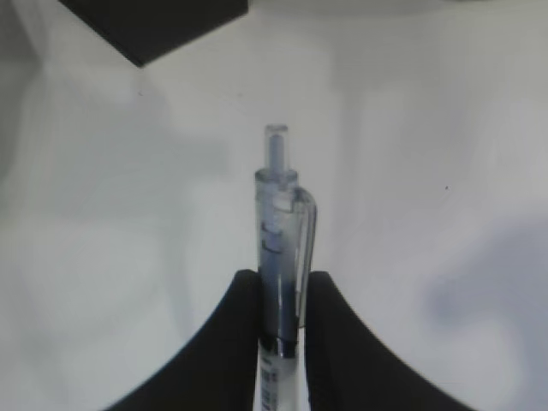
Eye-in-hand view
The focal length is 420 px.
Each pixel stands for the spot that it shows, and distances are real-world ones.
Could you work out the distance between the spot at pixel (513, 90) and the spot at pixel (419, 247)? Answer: Close to 10.6 cm.
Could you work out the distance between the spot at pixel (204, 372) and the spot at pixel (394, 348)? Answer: Close to 21.1 cm.
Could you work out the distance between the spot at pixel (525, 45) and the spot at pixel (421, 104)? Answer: Close to 6.9 cm.
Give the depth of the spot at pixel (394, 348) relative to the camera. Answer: Its depth is about 25.5 cm.
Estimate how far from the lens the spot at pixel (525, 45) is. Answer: Maybe 24.6 cm.
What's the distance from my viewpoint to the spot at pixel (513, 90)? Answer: Close to 24.7 cm.
